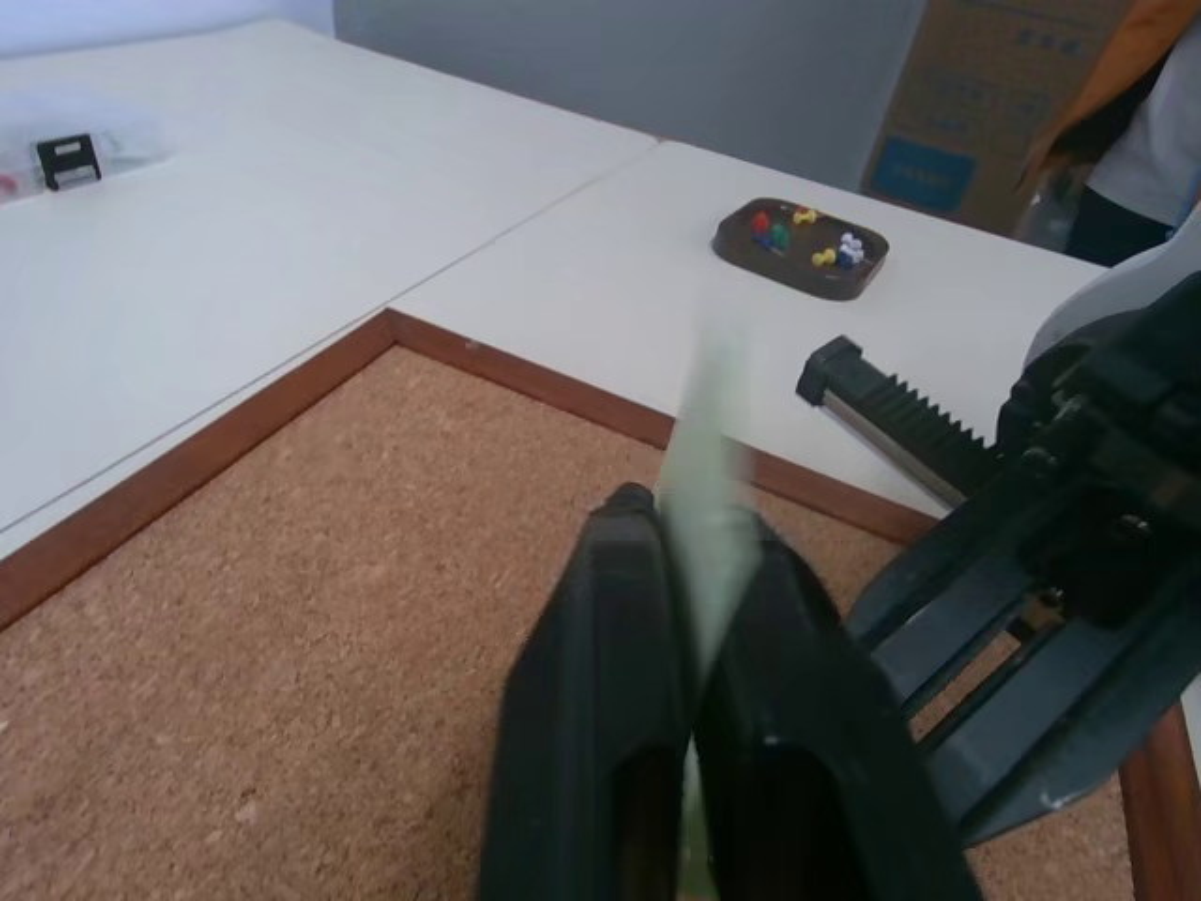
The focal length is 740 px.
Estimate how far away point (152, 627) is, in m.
0.175
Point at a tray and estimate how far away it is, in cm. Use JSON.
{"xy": [742, 254], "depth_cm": 38.3}
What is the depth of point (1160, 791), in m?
0.172
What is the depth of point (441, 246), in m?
0.362
